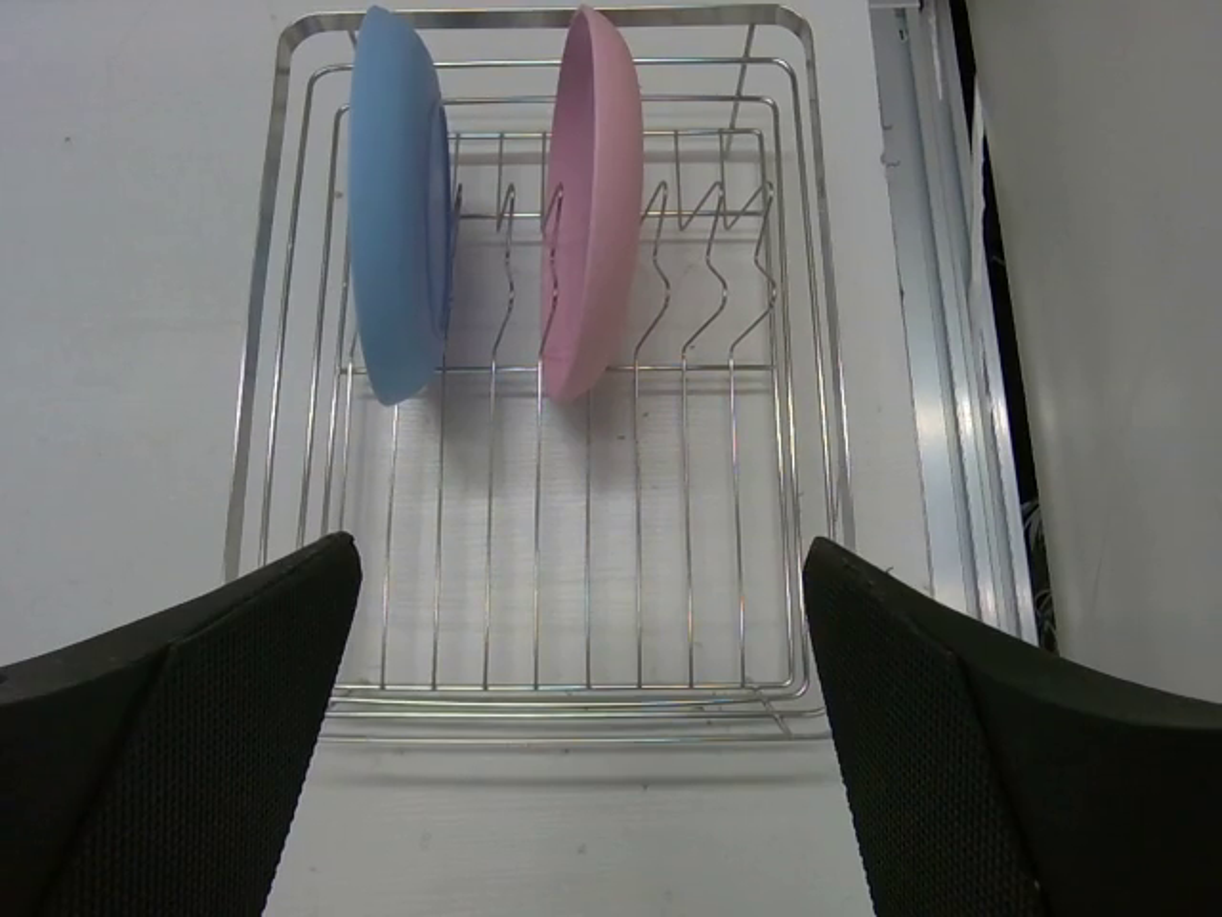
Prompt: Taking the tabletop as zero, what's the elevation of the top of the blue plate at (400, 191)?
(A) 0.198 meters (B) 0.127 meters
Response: (A)

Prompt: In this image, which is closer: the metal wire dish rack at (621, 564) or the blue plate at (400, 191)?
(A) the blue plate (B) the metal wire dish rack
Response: (A)

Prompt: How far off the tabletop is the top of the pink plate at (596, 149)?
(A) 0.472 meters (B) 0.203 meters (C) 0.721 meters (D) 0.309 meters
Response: (B)

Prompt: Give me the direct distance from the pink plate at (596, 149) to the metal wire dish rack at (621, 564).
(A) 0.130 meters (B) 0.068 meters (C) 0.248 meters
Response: (C)

